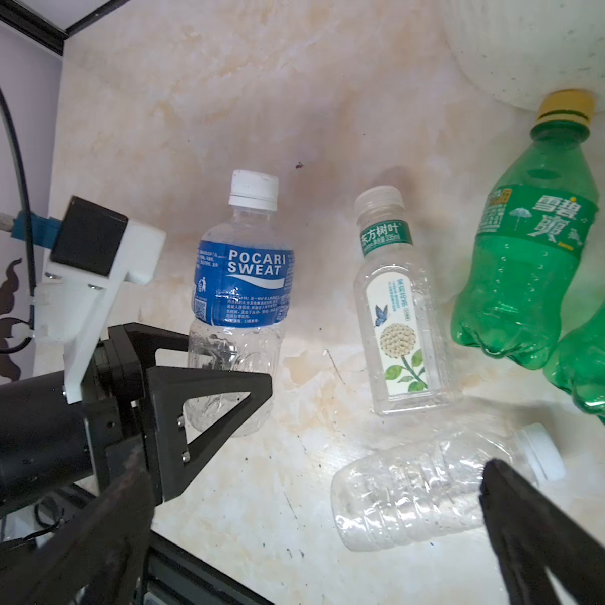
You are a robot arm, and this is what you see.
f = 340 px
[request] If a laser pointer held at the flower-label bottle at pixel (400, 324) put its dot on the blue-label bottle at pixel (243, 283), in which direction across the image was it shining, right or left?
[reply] left
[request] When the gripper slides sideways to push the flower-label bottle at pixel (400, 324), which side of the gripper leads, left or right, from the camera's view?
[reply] right
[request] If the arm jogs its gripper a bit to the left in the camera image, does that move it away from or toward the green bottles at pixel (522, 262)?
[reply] away from
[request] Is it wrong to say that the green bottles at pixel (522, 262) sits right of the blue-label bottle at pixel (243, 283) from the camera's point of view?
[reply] no
